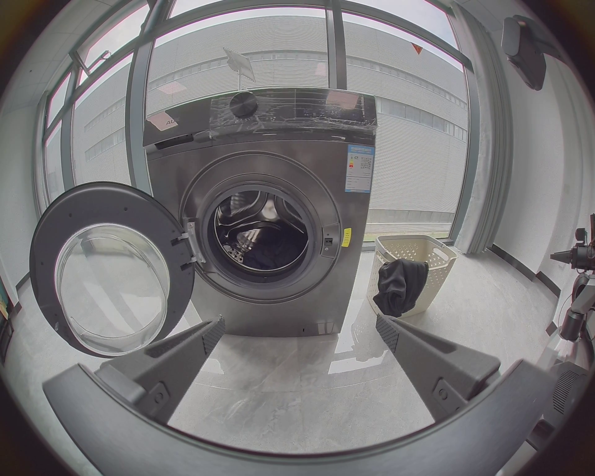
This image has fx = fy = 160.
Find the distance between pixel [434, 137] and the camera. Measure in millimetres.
984
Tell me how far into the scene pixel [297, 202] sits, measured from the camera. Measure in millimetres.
382
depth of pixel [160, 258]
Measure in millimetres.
327
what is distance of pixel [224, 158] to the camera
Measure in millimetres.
330
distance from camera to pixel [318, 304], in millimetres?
533
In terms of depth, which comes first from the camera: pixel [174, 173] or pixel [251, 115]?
pixel [251, 115]
